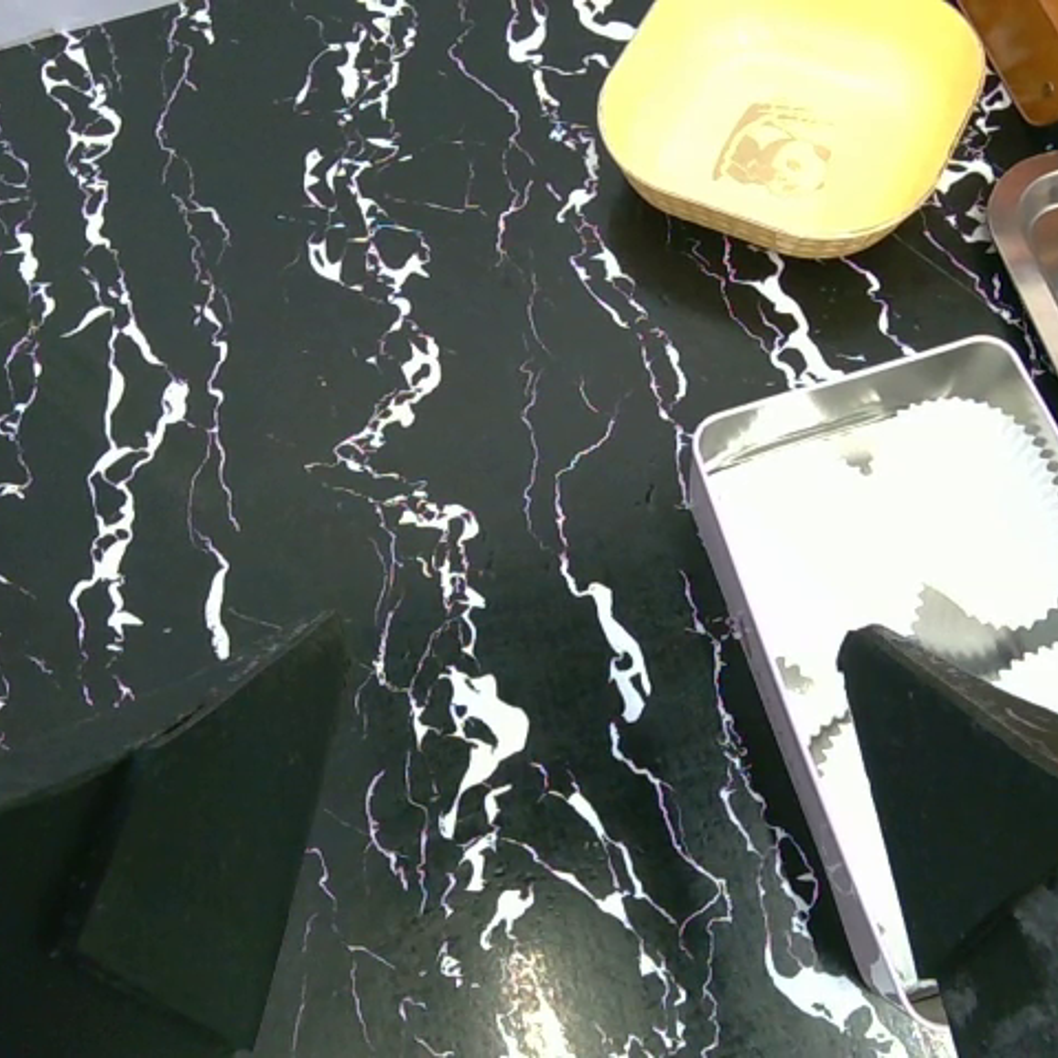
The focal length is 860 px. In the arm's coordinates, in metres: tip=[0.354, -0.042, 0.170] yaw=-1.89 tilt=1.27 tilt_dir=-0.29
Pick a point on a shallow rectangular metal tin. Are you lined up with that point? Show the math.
Shallow rectangular metal tin: at (772, 472)
Going straight down, the gripper lands at: (636, 773)
Offset right in the picture ≈ 0.049 m
Offset up in the picture ≈ 0.095 m
Picture right, in the arm's axes = (cos(yaw), sin(yaw)) = (cos(-1.89), sin(-1.89)) = (-0.314, -0.949)
Picture up, in the arm's axes = (-sin(yaw), cos(yaw)) = (0.949, -0.314)
Move = offset right × picture right + offset up × picture up = 0.049 × (-0.314, -0.949) + 0.095 × (0.949, -0.314) = (0.075, -0.076) m
New position = tip + move = (0.354, -0.042) + (0.075, -0.076) = (0.429, -0.118) m
Length of the move = √(0.075² + (-0.076)²) = 0.107 m
Lined up (within 0.02 m)? 0.107 ≥ 0.02, so no
